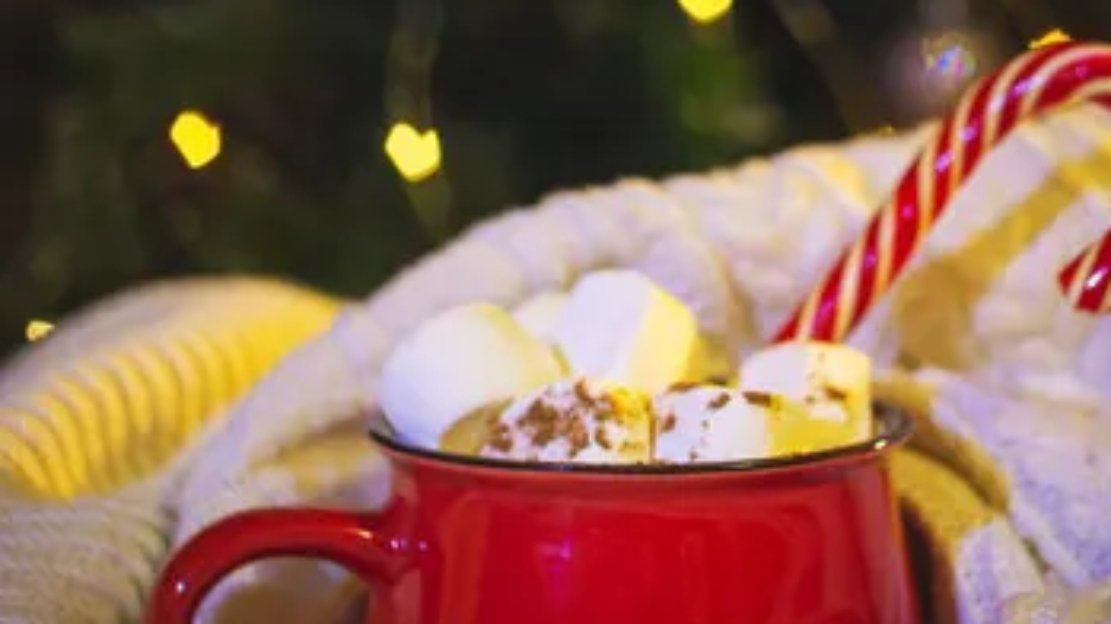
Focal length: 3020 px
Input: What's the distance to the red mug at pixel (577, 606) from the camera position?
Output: The estimated depth of the red mug at pixel (577, 606) from the camera is 18.3in.
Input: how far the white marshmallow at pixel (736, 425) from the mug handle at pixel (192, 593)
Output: From the white marshmallow at pixel (736, 425) to the mug handle at pixel (192, 593) it is 3.6in.
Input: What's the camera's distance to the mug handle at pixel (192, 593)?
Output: From where the picture was taken, the mug handle at pixel (192, 593) is about 19.0in away.
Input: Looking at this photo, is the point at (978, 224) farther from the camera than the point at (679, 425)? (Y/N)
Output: Y
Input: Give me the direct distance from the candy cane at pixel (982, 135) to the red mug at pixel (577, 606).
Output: A string stretched from the candy cane at pixel (982, 135) to the red mug at pixel (577, 606) would measure 4.7in.
